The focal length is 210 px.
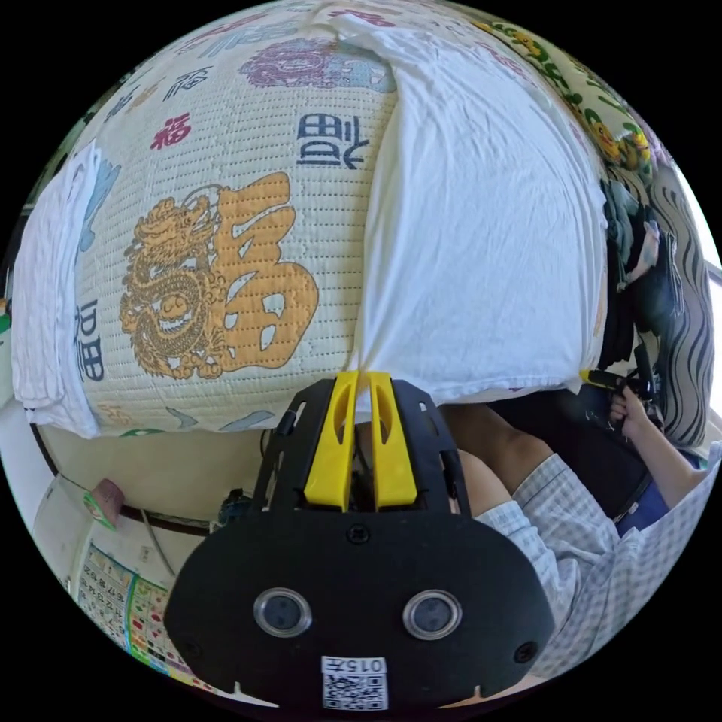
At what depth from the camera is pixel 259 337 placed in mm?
138

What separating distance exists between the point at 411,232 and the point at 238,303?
138 millimetres

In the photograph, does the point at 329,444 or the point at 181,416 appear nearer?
the point at 329,444

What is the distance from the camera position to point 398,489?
6.2cm

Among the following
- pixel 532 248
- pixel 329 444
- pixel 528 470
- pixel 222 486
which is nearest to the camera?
pixel 329 444

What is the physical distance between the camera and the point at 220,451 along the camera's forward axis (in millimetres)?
648

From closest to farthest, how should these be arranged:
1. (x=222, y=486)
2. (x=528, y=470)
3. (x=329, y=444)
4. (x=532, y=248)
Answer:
1. (x=329, y=444)
2. (x=532, y=248)
3. (x=528, y=470)
4. (x=222, y=486)

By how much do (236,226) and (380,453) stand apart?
0.168 metres

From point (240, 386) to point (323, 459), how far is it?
0.110 meters

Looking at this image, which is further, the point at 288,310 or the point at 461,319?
the point at 461,319

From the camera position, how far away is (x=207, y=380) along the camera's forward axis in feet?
0.446

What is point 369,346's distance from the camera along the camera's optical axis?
16.1 cm

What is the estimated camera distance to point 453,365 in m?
0.192

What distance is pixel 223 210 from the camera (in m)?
0.105

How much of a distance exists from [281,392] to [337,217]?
0.137 m

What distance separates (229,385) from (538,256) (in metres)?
0.344

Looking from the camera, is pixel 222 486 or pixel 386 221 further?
pixel 222 486

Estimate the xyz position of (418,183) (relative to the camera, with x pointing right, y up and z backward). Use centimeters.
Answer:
(4.4, 15.1, -12.8)

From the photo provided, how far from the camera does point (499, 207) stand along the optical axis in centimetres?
14.7

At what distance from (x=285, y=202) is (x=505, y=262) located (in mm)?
206

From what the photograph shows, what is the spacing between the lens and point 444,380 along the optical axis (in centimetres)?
19.6

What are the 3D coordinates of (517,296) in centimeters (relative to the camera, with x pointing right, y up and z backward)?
(16.8, 7.9, -18.7)

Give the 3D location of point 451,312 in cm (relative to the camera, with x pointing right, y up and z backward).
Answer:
(7.7, 5.0, -17.3)
